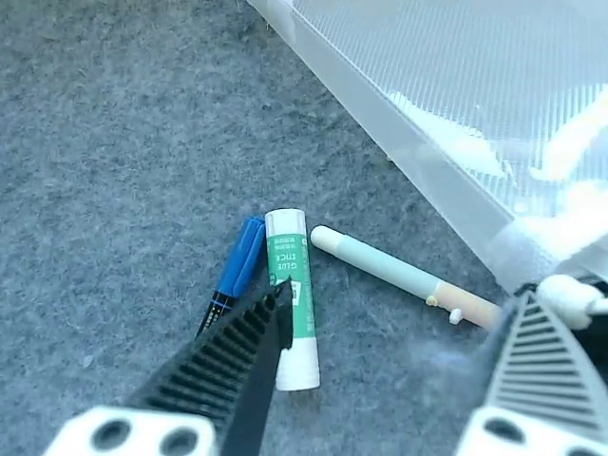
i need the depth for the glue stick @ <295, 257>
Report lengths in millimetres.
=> It's 201 mm away.
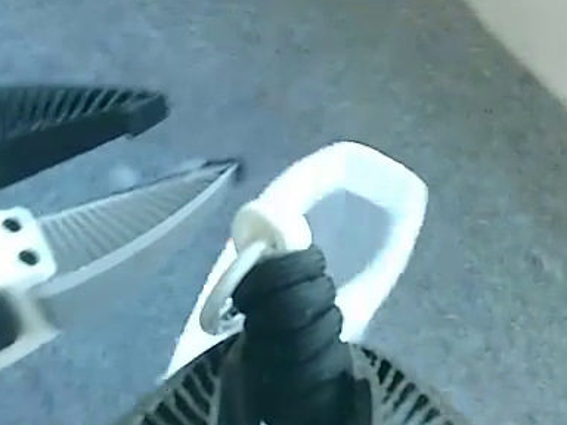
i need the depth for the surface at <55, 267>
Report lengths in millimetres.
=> It's 185 mm away.
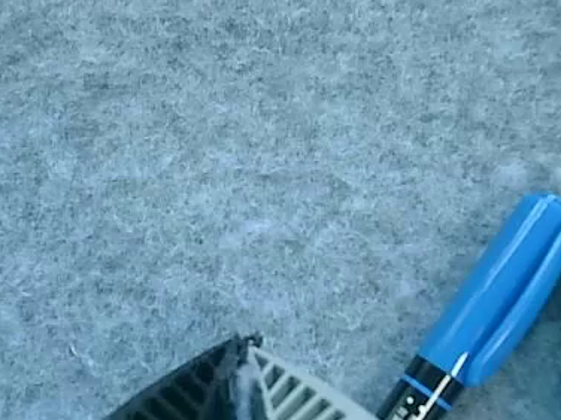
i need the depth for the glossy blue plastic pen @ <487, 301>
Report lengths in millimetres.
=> It's 122 mm away.
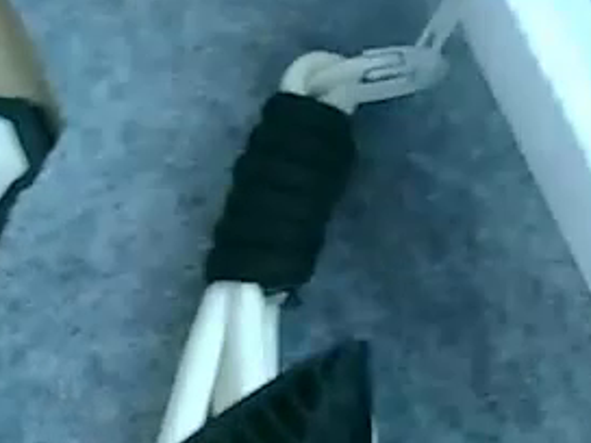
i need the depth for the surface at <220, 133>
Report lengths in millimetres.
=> It's 169 mm away.
